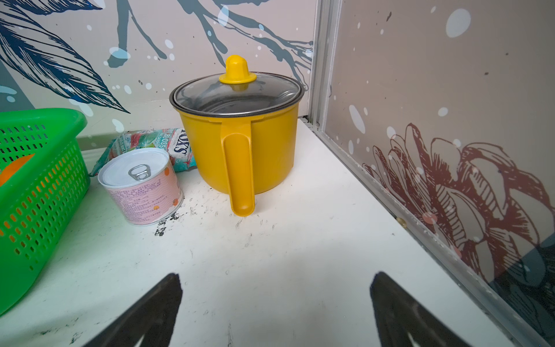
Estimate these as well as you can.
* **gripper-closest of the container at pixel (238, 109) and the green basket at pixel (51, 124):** container
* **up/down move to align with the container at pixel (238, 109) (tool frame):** 0.051 m up
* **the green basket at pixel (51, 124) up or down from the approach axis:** up
